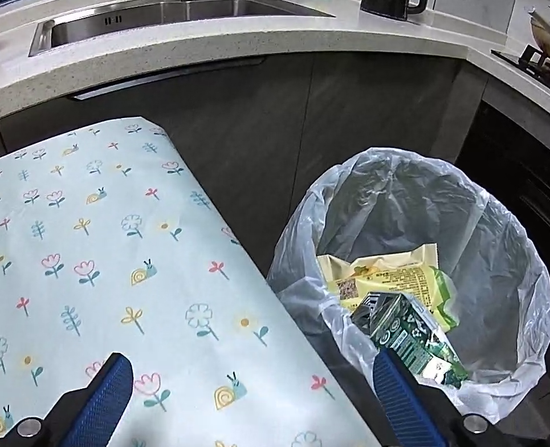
What is the depth value of the surface at [473, 20]? 35.2in.
How much more remote from the camera is the surface at [377, 332] than the surface at [249, 284]? 1.5in.
The surface at [202, 12] — depth? 31.5in.
Estimate the distance between the camera and the surface at [256, 295]. 8.4in.
Which of the surface at [325, 311] and the surface at [286, 143] is at the greater distance from the camera? The surface at [286, 143].
What is the distance between the surface at [473, 20] and the surface at [325, 311], measured point to point? 47.2in.
how far is it the surface at [249, 284] to the surface at [202, 12] 33.6in.
